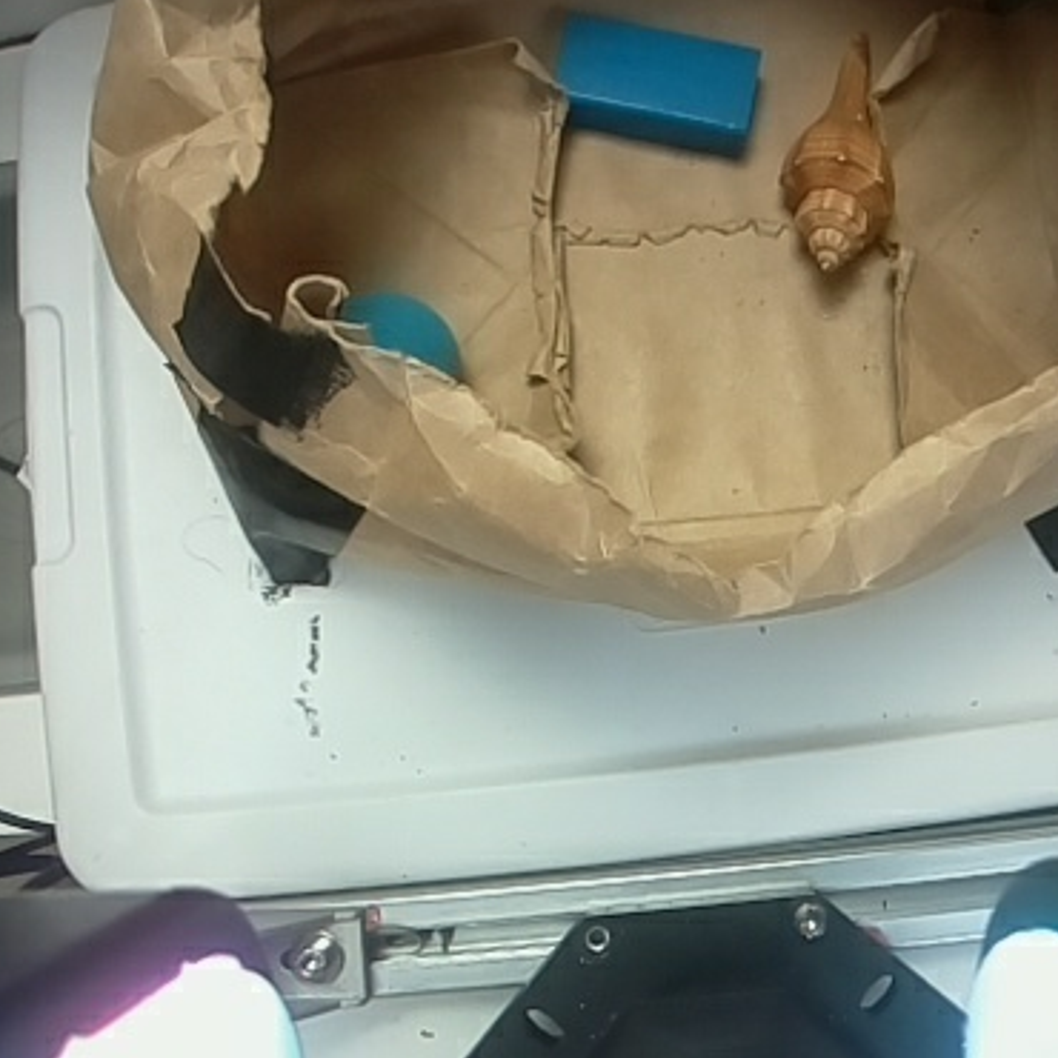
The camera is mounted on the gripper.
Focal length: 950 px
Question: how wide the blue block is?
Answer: around 34 mm

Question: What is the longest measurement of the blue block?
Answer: around 64 mm

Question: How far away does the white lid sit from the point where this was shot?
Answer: around 291 mm

